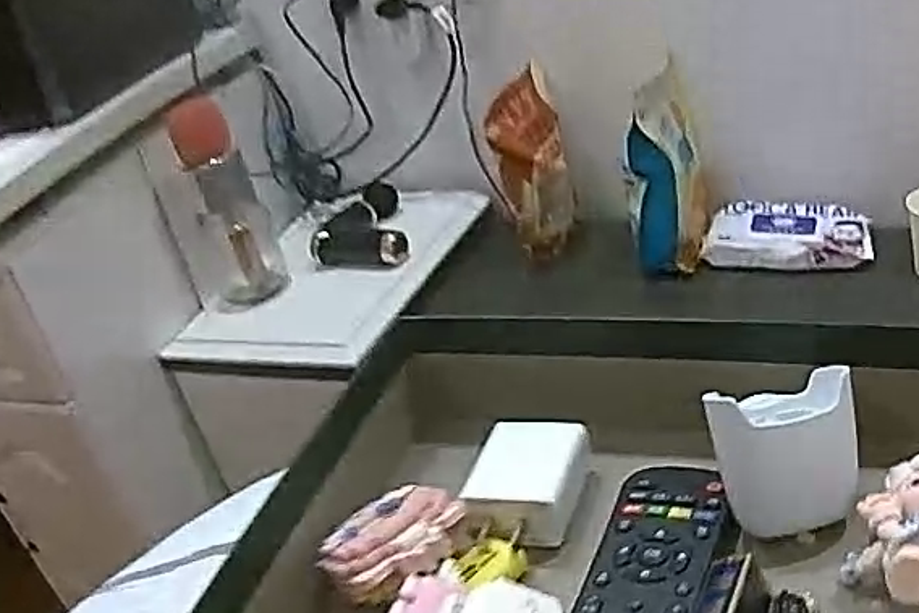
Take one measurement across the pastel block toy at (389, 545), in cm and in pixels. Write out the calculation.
True size ~ 5.5 cm
Opposite edges: (335, 589), (453, 495)
Apparent size = sqrt((453 - 335)**2 + (589 - 495)**2) = 151 px
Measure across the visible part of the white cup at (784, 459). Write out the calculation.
True size ~ 5.2 cm
Opposite edges: (720, 475), (858, 443)
Apparent size = sqrt((858 - 720)**2 + (475 - 443)**2) = 142 px
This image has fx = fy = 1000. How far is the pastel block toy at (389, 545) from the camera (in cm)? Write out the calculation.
Depth = focal length * true size / apparent size = 1000 * 5.5 / 151 = 36.4 cm
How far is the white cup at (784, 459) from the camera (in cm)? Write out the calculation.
Depth = focal length * true size / apparent size = 1000 * 5.2 / 142 = 36.6 cm
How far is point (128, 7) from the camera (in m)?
1.097
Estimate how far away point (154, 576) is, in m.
0.417
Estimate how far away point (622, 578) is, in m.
0.344
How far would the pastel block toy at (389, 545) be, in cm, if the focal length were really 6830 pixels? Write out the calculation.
Depth = focal length * true size / apparent size = 6830 * 5.5 / 151 = 248.8 cm
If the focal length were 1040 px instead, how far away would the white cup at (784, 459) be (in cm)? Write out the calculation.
Depth = focal length * true size / apparent size = 1040 * 5.2 / 142 = 38.1 cm
